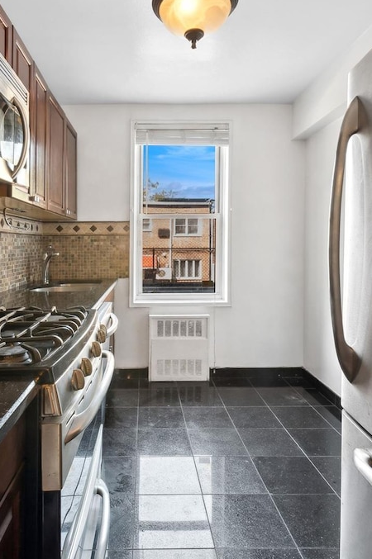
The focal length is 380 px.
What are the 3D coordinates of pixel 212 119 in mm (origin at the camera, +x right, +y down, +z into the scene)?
(233, -1484, 3484)

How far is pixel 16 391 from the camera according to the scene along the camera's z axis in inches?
31.2

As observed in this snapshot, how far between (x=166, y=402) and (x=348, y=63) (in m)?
2.73

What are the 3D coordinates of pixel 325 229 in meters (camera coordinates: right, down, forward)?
(1.13, -0.42, 3.22)

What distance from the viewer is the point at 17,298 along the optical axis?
216 cm

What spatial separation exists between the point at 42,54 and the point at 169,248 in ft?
6.24

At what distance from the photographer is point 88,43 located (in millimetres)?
2333

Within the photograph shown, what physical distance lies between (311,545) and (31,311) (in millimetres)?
1504

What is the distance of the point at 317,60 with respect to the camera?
8.81ft

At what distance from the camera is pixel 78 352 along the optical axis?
113cm

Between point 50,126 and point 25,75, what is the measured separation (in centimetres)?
62

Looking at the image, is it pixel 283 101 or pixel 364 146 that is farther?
pixel 283 101

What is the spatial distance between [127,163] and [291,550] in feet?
9.82

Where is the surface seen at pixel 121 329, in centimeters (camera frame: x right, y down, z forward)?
(-61, 47, 356)

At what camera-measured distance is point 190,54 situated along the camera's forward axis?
2506mm

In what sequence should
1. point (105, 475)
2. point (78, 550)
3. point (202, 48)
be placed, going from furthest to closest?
point (202, 48), point (105, 475), point (78, 550)

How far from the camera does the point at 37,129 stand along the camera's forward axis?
216 centimetres

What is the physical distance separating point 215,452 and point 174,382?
3.95 feet

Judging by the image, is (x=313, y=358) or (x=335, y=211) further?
(x=313, y=358)

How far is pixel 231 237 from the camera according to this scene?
358 centimetres

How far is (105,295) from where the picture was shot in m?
2.43

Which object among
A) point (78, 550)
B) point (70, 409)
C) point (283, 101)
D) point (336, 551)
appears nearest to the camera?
point (70, 409)

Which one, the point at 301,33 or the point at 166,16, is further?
the point at 301,33
